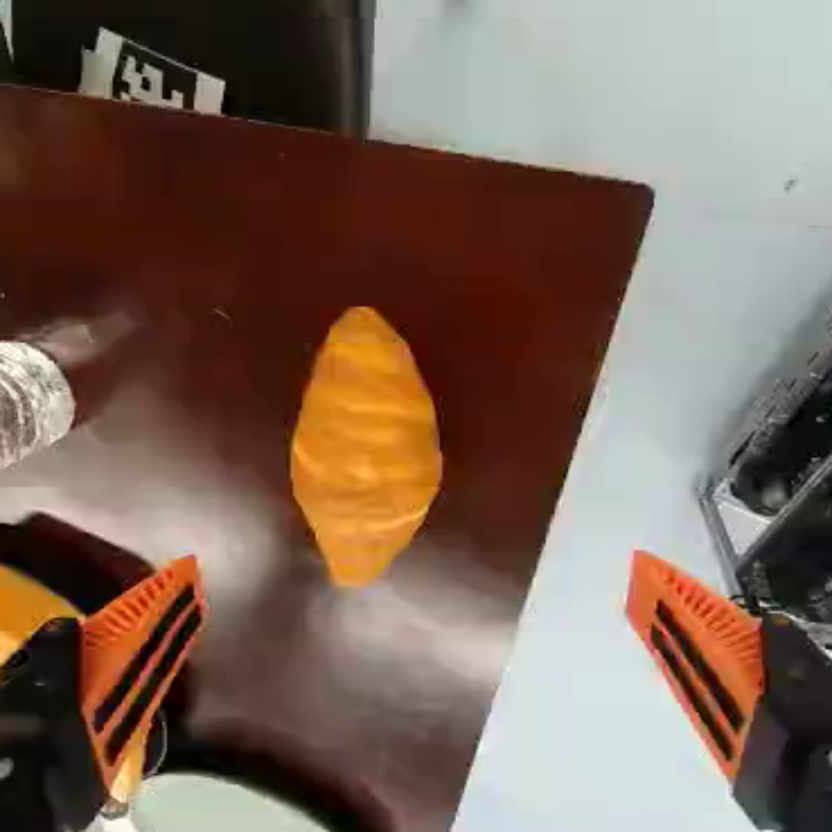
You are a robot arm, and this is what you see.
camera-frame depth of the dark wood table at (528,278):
22.0 centimetres
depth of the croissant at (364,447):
22.8 centimetres
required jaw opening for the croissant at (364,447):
6.6 centimetres
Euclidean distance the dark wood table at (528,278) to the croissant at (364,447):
9.7 centimetres
